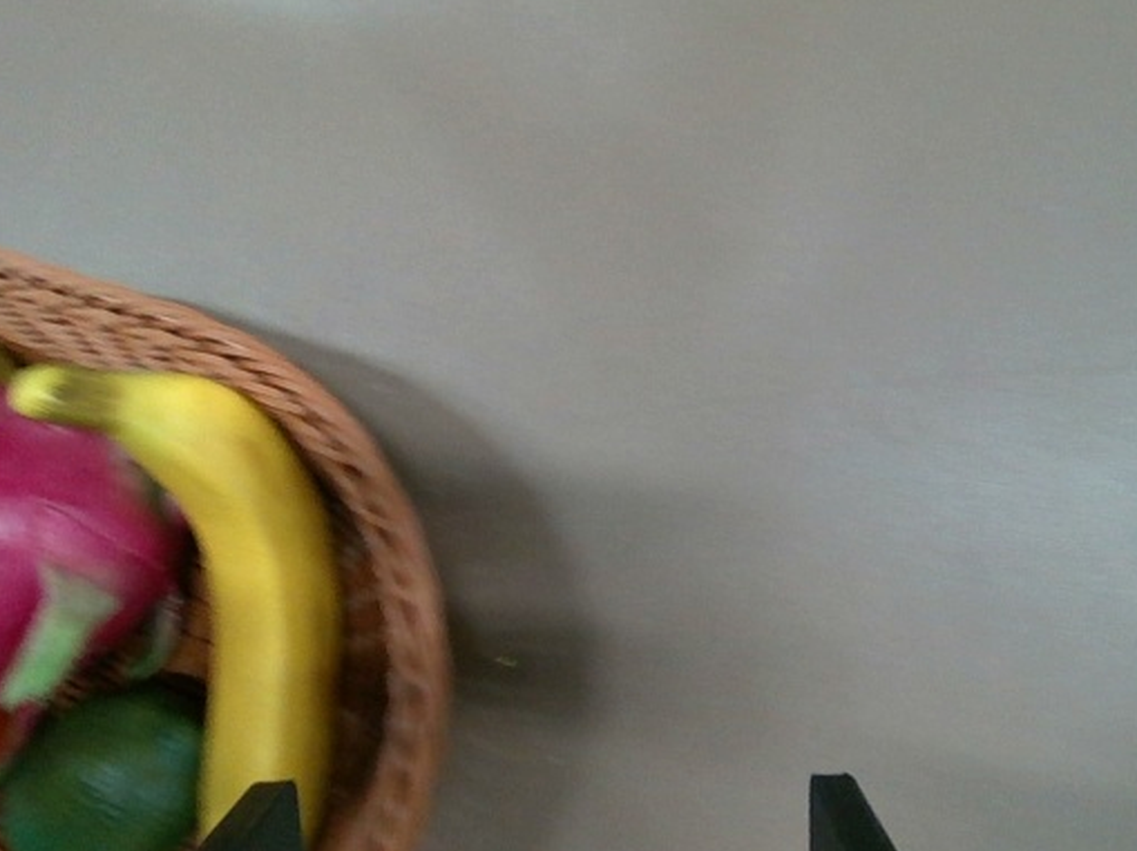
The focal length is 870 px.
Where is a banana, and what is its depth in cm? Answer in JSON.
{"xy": [242, 488], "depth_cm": 28.2}
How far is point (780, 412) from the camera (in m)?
0.32
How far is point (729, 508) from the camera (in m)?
0.33
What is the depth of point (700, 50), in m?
0.33
